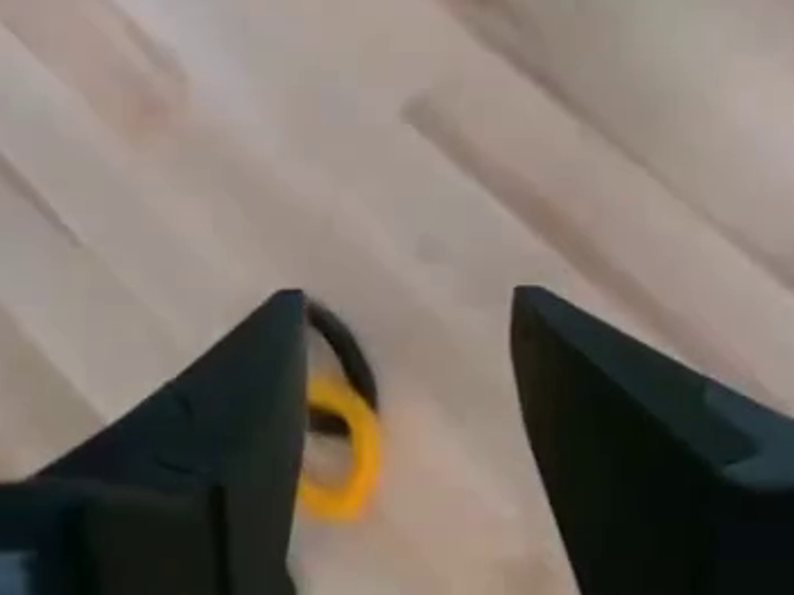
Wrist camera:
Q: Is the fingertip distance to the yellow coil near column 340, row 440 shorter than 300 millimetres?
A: yes
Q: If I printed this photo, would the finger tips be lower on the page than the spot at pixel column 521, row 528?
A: no
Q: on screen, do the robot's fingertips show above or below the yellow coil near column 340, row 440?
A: above
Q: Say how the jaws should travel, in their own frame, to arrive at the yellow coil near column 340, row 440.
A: 16 millimetres left; 130 millimetres down; 138 millimetres forward
